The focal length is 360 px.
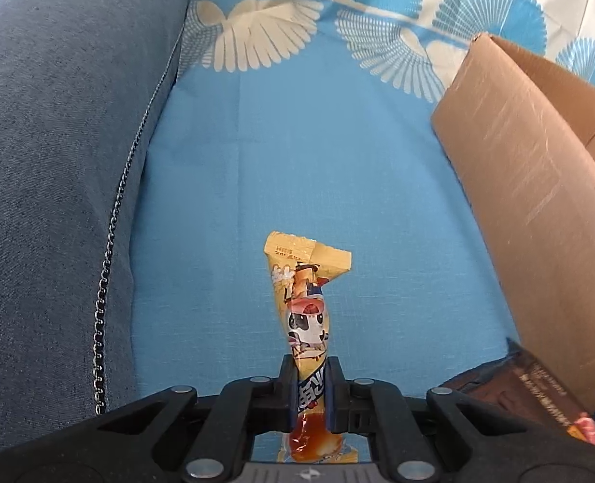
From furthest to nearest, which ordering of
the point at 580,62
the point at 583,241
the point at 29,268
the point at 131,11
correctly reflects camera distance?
the point at 580,62 > the point at 131,11 > the point at 583,241 > the point at 29,268

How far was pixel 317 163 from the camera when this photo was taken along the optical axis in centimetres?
30.0

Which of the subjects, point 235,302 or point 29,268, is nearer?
point 29,268

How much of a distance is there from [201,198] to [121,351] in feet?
0.42

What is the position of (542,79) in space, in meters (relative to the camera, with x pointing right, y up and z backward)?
(0.276, 0.197, -0.312)

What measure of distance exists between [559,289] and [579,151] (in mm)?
97

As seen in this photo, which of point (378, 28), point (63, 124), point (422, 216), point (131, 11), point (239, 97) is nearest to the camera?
point (63, 124)

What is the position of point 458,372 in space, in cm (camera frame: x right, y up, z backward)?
(10.8, -8.6, -21.1)

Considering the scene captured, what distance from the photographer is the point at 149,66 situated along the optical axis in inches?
9.64

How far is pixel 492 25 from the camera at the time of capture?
1.501 ft

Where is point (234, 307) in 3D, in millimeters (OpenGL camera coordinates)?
(-39, -40, -218)

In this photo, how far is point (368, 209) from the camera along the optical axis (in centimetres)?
28.0

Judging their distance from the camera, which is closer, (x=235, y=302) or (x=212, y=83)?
(x=235, y=302)

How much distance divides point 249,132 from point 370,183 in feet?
0.38

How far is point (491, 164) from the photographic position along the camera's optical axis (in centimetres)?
27.7

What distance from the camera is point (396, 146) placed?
0.34 m

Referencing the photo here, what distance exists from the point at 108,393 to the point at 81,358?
24mm

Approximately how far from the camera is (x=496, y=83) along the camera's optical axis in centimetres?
26.0

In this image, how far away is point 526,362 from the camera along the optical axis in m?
0.13

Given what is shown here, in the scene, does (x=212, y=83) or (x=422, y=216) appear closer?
(x=422, y=216)

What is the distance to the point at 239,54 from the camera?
359mm

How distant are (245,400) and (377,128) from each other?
1.055 ft

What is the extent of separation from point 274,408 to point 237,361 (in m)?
0.11
